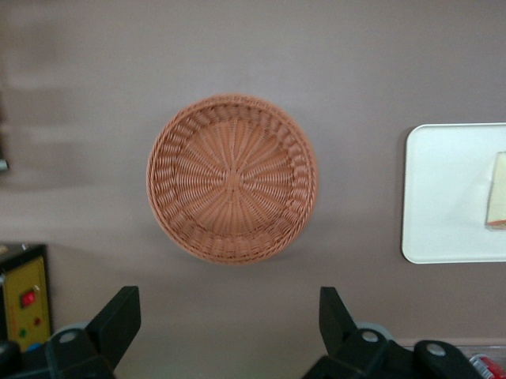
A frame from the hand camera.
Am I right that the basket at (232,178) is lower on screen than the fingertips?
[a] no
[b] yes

a

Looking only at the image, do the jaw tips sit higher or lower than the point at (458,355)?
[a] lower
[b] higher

b

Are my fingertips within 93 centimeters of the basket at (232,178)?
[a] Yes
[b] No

a

